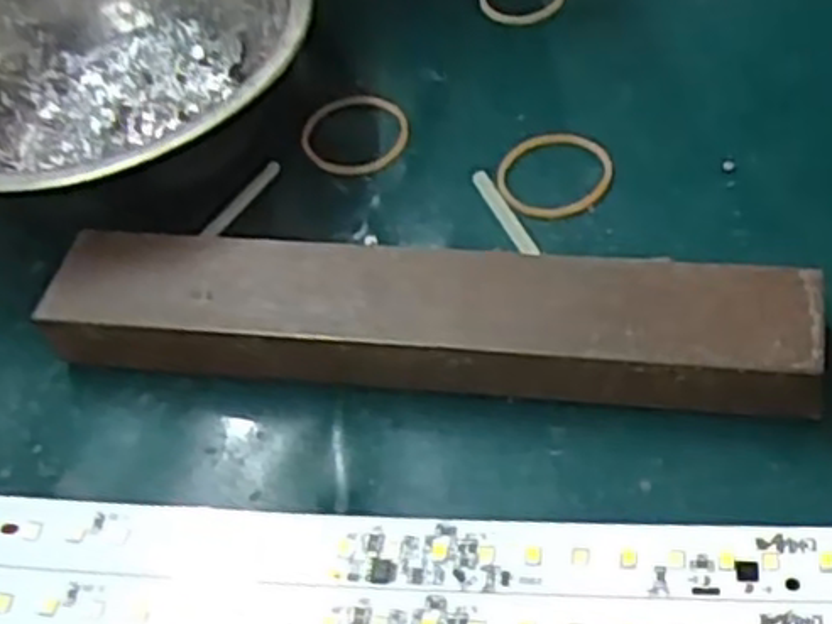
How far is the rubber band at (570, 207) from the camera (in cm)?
30.0
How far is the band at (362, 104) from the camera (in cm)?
31.8
